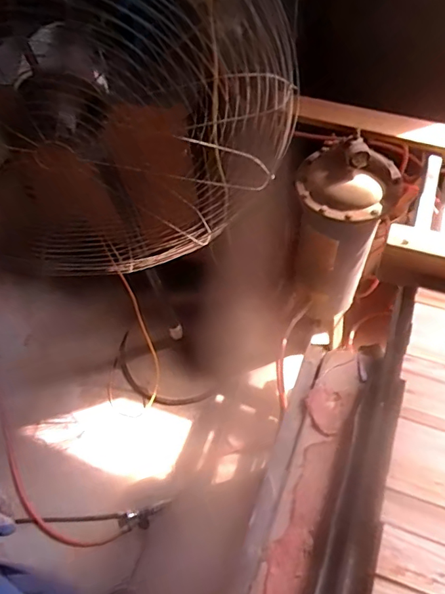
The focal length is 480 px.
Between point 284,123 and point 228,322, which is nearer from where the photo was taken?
point 284,123

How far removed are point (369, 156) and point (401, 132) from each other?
3.36 inches

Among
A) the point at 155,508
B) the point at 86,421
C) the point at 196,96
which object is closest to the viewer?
the point at 196,96

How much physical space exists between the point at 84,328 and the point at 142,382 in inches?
12.81

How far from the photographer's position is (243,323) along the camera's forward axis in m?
1.582

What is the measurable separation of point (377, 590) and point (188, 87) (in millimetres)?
755

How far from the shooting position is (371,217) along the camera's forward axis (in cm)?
109.8

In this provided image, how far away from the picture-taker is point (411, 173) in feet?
4.208

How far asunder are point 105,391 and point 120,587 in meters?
0.569

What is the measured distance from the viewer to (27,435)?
59.60 inches

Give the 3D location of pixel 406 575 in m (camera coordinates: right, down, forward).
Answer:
(0.216, 0.326, 0.558)

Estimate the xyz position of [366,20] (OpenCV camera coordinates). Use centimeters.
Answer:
(43.4, -83.1, 143.3)

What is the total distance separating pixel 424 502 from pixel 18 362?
146.0 cm

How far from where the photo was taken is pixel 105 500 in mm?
1416

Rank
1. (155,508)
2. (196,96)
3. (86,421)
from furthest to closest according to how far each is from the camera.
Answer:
1. (86,421)
2. (155,508)
3. (196,96)

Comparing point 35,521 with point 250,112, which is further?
point 35,521

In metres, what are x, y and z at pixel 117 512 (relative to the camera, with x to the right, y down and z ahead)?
(-0.304, 0.621, 1.376)

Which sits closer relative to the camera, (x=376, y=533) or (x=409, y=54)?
(x=376, y=533)

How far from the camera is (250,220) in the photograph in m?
1.490

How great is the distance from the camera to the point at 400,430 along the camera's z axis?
65.2cm

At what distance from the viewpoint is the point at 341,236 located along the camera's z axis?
4.031 ft

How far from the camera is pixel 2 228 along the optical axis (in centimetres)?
198.1

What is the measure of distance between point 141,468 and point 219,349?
1.470 ft
